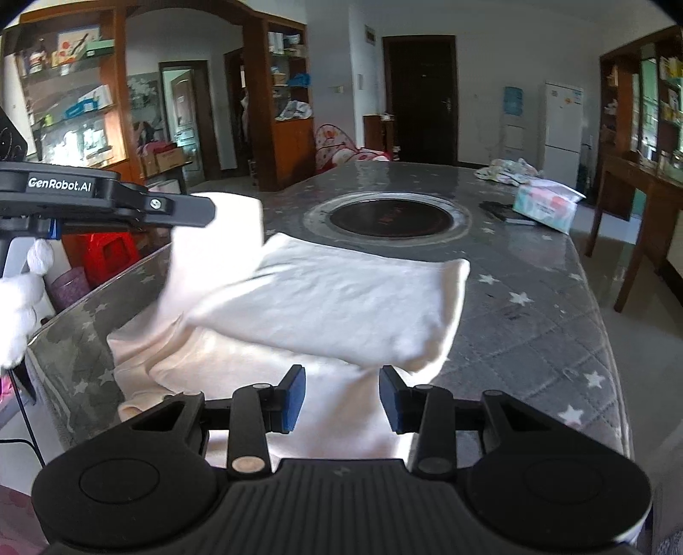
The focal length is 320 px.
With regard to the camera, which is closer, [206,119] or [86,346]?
[86,346]

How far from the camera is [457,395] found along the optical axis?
225 millimetres

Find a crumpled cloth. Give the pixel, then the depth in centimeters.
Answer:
(509, 170), 82.9 centimeters

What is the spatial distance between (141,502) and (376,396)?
0.644 ft

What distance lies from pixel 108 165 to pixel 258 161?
197.3 centimetres

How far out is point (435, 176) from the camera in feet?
2.83

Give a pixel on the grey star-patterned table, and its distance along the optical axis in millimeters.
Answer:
[534,298], 323 millimeters

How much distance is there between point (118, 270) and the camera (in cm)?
157.7

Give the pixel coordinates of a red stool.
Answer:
(106, 251)

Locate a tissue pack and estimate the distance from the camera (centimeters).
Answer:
(544, 203), 47.9 centimeters

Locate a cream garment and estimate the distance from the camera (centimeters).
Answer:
(342, 307), 32.5 centimeters

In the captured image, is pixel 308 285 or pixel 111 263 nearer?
pixel 308 285

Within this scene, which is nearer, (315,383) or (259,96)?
(315,383)

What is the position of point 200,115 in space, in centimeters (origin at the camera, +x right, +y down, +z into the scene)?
(-222.2, -282.8, 407.0)

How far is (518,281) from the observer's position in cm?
35.7

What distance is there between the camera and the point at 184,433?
6.1 centimetres

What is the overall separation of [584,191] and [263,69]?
4.12 metres

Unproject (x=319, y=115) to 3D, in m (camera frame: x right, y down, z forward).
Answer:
(-0.285, -2.292, 3.573)

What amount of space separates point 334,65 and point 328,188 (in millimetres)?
3474

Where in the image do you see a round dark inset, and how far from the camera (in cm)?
(391, 217), 57.0 cm

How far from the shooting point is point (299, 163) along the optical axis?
12.010 ft

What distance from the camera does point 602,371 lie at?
0.22 m

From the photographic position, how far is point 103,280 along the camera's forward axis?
146.4 centimetres
